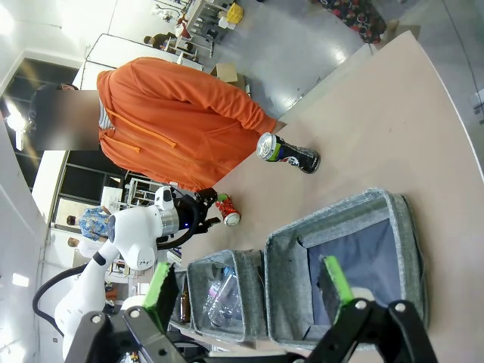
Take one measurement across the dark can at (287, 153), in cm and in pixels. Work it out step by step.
Physical size ≈ 13.9 cm
Endpoints: (257, 143), (318, 164)
Size in the image = √((318 − 257)² + (164 − 143)²) = 65 px
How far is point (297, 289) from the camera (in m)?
0.523
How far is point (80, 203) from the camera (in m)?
5.336
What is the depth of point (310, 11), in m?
2.287
